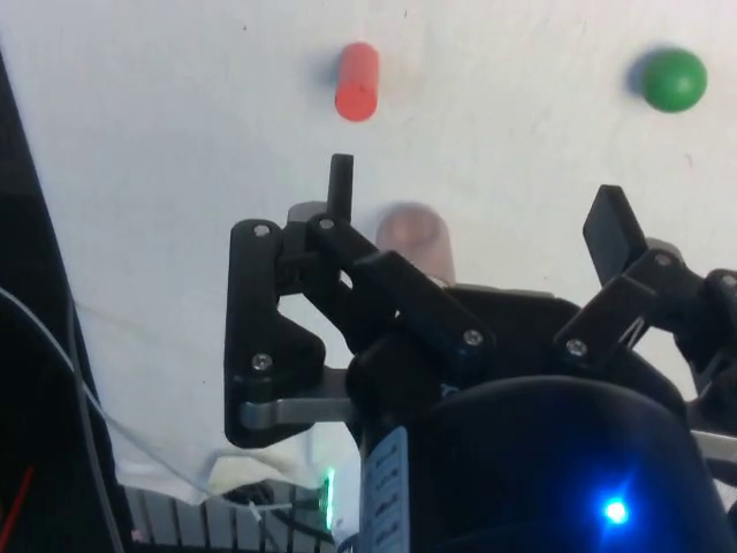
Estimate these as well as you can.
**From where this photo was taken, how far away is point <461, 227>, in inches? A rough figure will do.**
Depth: 24 in.

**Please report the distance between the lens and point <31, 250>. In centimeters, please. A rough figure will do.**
About 154 cm.

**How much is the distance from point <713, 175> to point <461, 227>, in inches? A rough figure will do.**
The distance is about 8 in.

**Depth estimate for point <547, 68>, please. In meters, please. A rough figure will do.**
Maybe 0.51 m.

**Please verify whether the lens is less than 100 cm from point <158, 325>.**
Yes.

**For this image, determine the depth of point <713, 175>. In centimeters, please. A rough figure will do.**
Roughly 57 cm.

